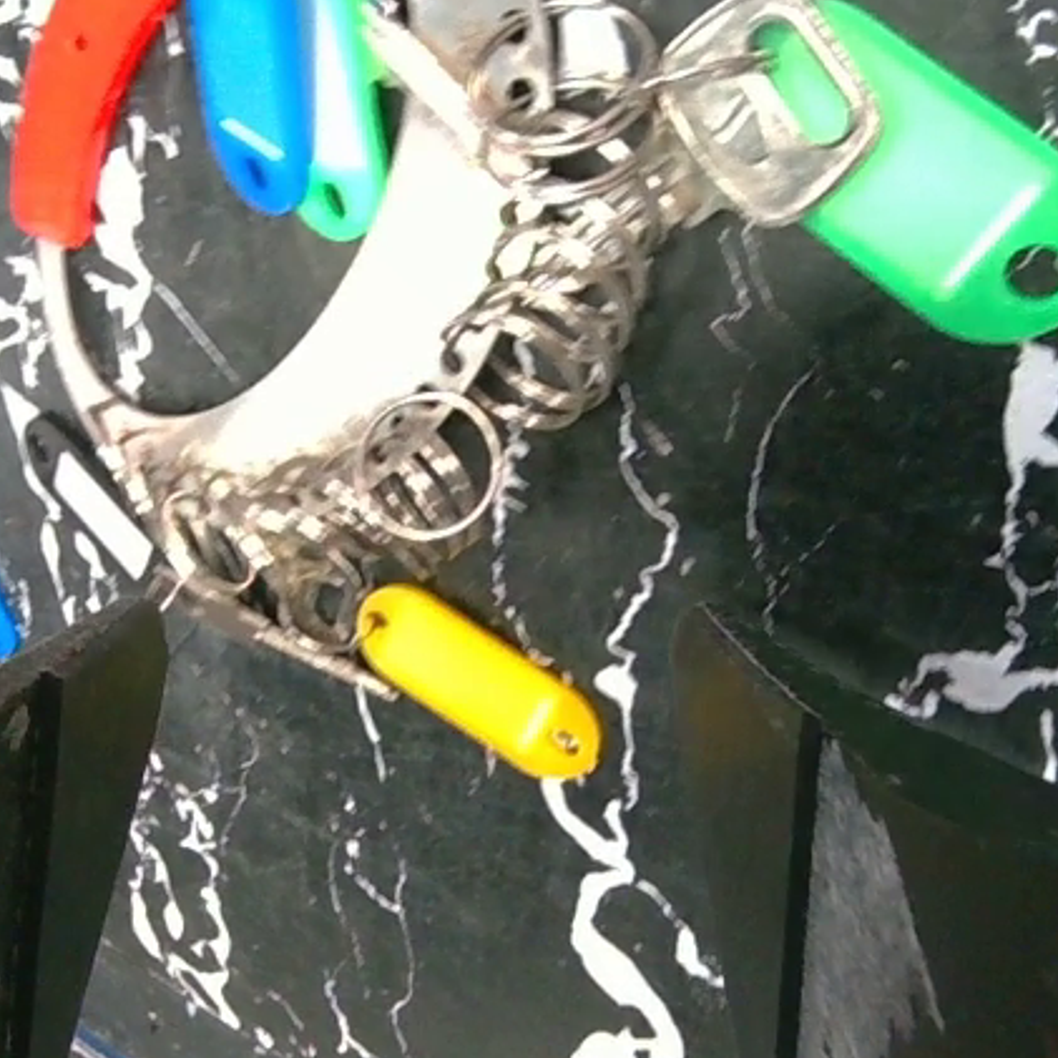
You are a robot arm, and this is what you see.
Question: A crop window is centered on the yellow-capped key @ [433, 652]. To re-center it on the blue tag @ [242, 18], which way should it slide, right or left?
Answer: left

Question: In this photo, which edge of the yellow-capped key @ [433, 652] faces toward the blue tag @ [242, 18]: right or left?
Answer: left

